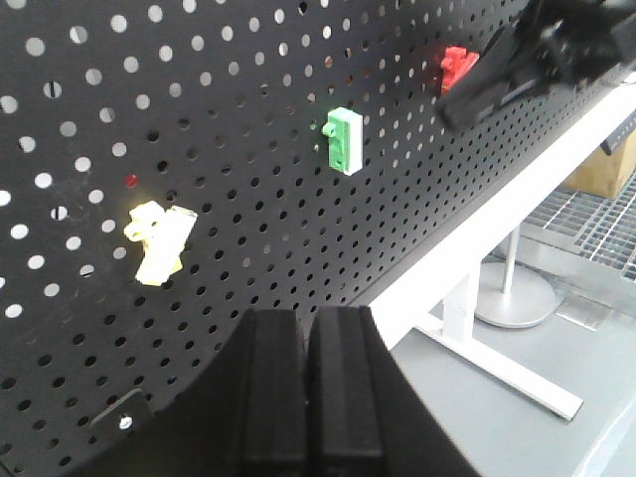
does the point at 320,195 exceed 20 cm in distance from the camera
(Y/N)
Y
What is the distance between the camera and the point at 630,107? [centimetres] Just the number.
68.0
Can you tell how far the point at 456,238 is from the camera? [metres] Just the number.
0.472
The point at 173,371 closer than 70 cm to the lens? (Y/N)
Y
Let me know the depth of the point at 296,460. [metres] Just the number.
0.064
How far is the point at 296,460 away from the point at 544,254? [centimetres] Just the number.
163.2
